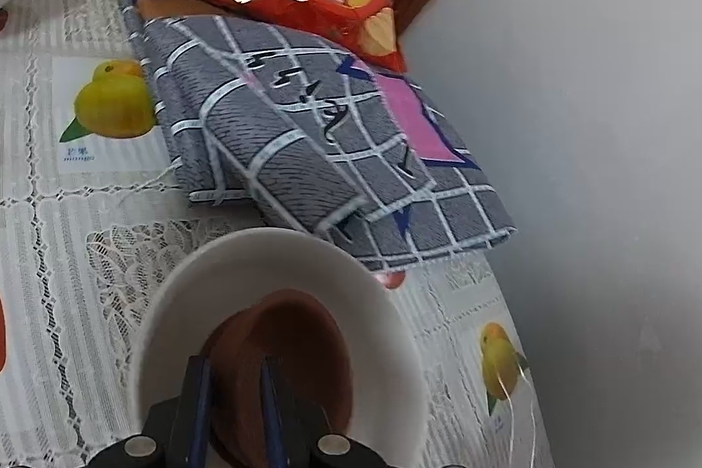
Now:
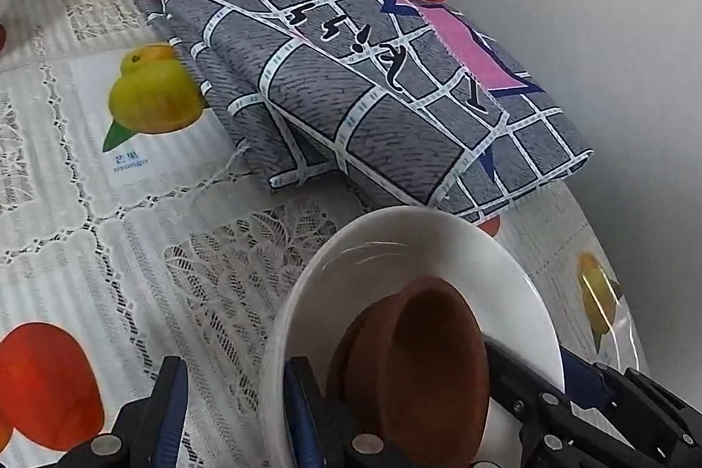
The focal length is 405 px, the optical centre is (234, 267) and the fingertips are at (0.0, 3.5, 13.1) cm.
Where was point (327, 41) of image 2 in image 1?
[275, 88]
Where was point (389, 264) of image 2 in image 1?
[263, 276]
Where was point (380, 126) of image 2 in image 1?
[288, 162]
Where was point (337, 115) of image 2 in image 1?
[254, 147]
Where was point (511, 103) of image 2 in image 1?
[441, 174]
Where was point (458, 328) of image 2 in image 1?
[323, 344]
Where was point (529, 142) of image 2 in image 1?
[451, 211]
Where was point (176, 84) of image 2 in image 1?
[135, 99]
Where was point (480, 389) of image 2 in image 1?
[340, 403]
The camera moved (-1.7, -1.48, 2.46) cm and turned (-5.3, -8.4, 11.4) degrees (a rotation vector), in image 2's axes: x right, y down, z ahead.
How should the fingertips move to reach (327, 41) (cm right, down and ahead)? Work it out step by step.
Same point in image 1: (275, 88)
Lens distortion: too large to triangulate
Estimated depth ~ 19.6 cm
Right of the camera ~ 5.2 cm
Down from the camera ~ -12.6 cm
From the fingertips = (right, down, depth) - fingertips = (5.2, -12.6, 19.6) - (0.0, 3.5, 13.1) = (5.2, -16.1, 6.5) cm
Between the fingers? no
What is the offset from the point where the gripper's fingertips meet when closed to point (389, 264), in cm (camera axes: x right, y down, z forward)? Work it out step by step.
Same point in image 1: (263, 276)
Lens distortion: too large to triangulate
Estimated depth ~ 13.4 cm
Right of the camera ~ 5.4 cm
Down from the camera ~ -0.1 cm
From the fingertips = (right, down, depth) - fingertips = (5.4, -0.1, 13.4) - (0.0, 3.5, 13.1) = (5.4, -3.6, 0.3) cm
Between the fingers? no
